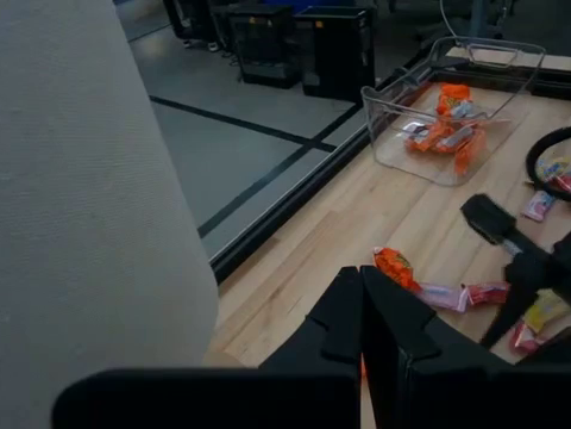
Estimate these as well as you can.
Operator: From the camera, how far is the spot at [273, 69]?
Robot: Roughly 2.91 m.
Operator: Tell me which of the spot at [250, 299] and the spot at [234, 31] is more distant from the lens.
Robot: That would be the spot at [234, 31].
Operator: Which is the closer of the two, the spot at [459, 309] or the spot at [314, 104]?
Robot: The spot at [459, 309] is nearer the lens.
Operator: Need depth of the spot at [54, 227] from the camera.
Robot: It's 0.11 m away.
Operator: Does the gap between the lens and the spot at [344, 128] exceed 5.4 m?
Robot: nope
